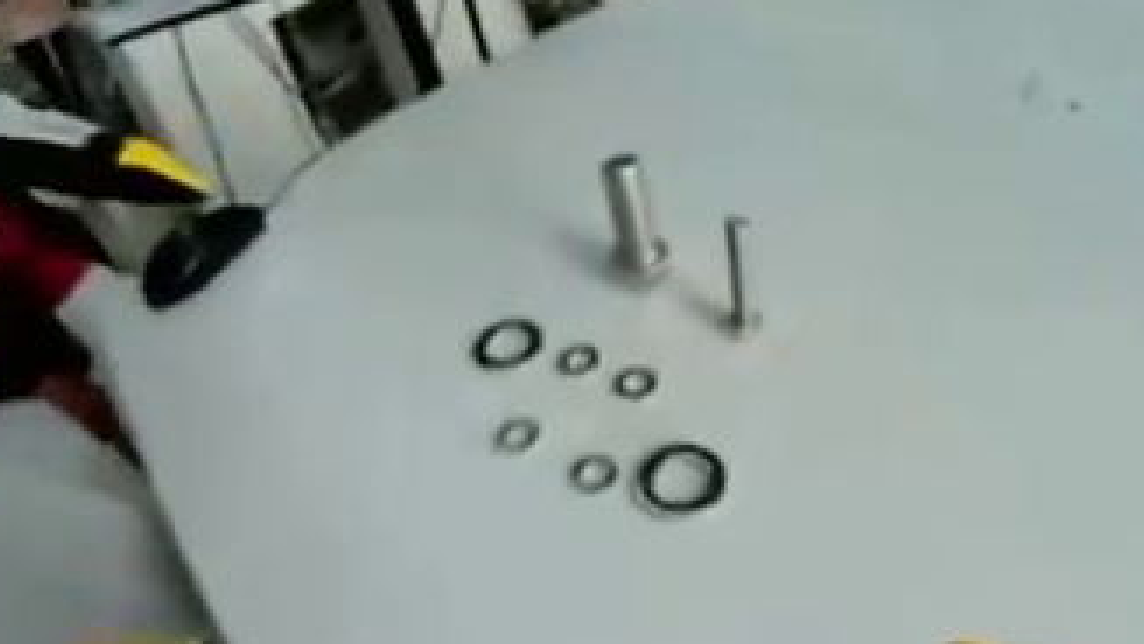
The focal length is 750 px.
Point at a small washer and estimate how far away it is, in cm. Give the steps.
Pixel: (708, 460)
Endpoints: (638, 477), (725, 477)
Apparent size = 725 - 638 = 87 px
Real size ≈ 3.4 cm
Depth = focal length × real size / apparent size = 750 × 3.4 / 87 = 29.3 cm
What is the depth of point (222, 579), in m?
0.297
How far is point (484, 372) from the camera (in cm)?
35.6
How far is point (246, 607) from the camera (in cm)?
28.2
